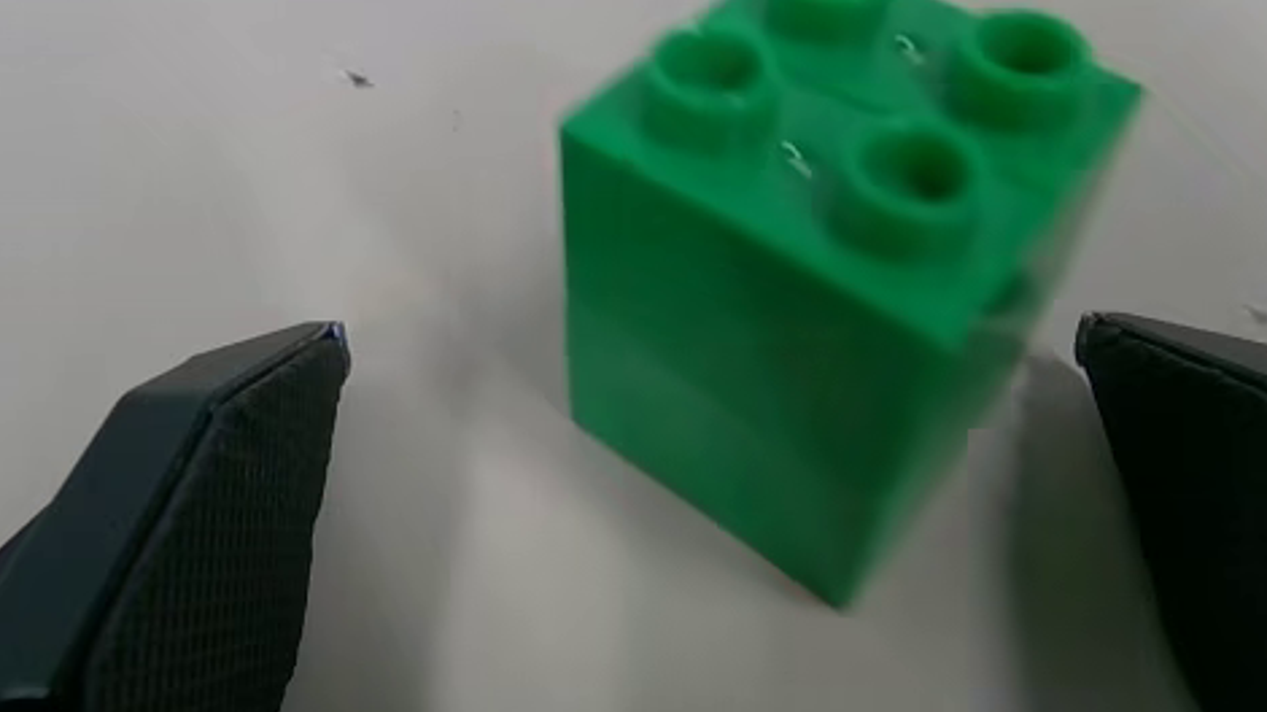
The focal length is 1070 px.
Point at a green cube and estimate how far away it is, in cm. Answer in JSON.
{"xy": [828, 192], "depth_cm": 7.1}
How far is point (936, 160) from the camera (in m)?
0.070
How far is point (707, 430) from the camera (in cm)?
8.5
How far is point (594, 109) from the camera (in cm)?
7.7
